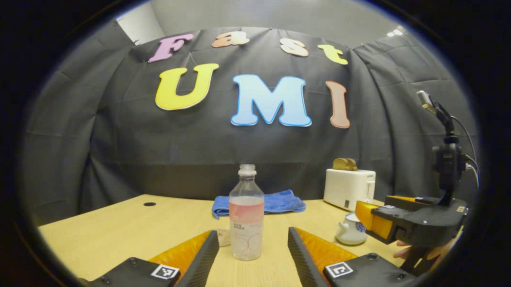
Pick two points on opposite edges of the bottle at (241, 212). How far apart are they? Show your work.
Real size ≈ 6.0 cm
Edges: (229, 212), (263, 212)
Size in the image = 263 − 229 = 34 px
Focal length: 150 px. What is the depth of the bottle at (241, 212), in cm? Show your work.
Distance from the camera = focal length × real size / size in the image = 150 × 6.0 / 34 = 26.5 cm
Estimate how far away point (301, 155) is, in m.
0.715
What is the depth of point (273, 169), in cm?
71.2
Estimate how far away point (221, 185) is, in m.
0.710
